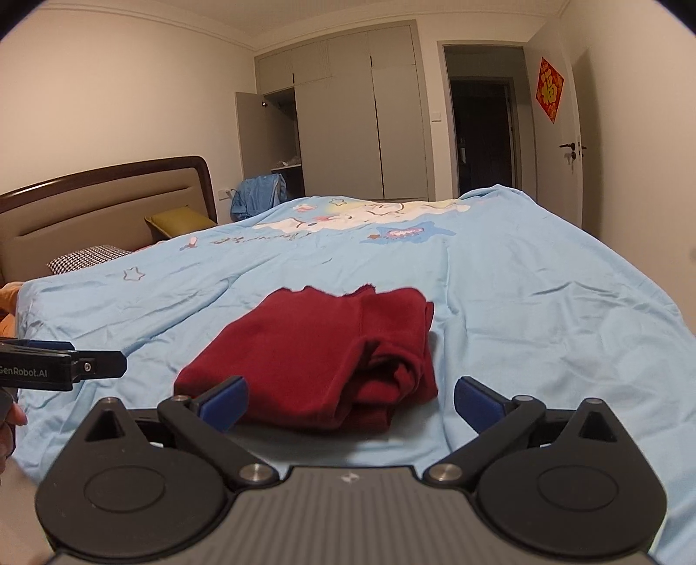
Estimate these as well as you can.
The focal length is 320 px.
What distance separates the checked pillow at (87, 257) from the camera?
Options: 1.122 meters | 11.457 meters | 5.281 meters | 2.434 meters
1.122 meters

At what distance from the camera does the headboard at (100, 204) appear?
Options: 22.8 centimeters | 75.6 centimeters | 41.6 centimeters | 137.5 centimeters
137.5 centimeters

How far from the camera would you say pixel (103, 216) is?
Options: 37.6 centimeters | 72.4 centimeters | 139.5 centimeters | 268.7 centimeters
139.5 centimeters

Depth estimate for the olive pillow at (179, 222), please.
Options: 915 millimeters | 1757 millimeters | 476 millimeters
1757 millimeters

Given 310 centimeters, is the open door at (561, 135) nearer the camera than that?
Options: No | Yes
Yes

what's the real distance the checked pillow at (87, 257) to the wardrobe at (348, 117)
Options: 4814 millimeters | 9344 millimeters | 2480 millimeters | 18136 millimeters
2480 millimeters

